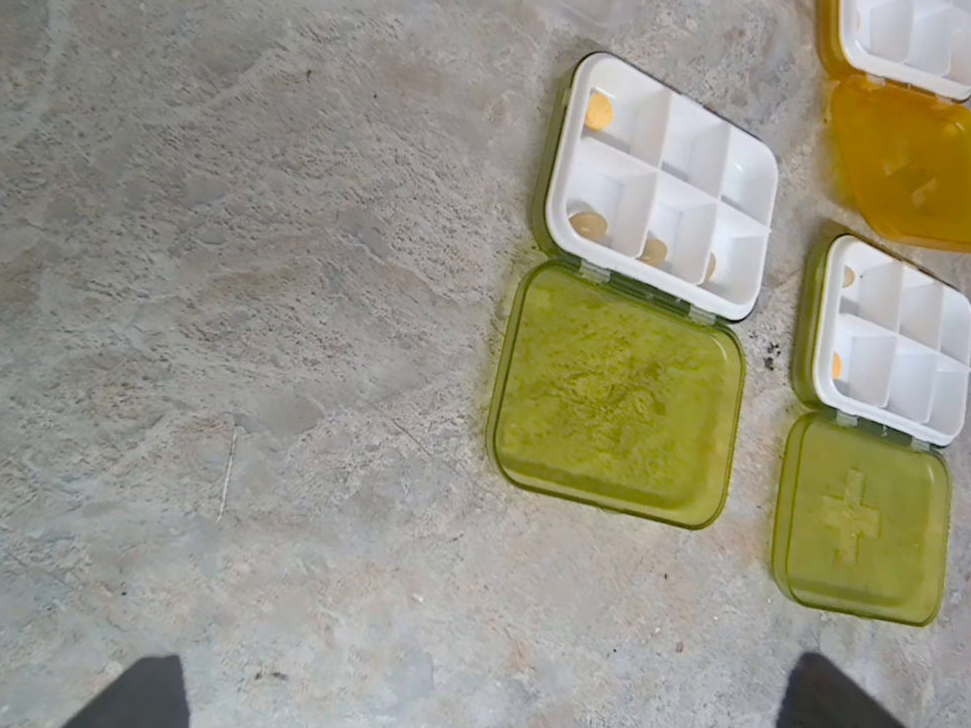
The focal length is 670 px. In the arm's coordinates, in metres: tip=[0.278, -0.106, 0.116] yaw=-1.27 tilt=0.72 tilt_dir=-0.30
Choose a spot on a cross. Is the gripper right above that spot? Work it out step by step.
Cross: pixel (853, 519)
Spot straight below the gripper: (318, 531)
Offset right in the picture ≈ 0.213 m
Offset up in the picture ≈ -0.016 m
Picture right, in the arm's axes = (cos(yaw), sin(yaw)) = (cos(-1.27), sin(-1.27)) = (0.296, -0.955)
Picture up, in the arm's axes = (-sin(yaw), cos(yaw)) = (0.955, 0.296)
Move = offset right × picture right + offset up × picture up = 0.213 × (0.296, -0.955) + (-0.016) × (0.955, 0.296) = (0.048, -0.208) m
New position = tip + move = (0.278, -0.106) + (0.048, -0.208) = (0.326, -0.314) m
Distance to move = √(0.048² + (-0.208)²) = 0.213 m
Lined up (within 0.02 m)? 0.213 ≥ 0.02, so no
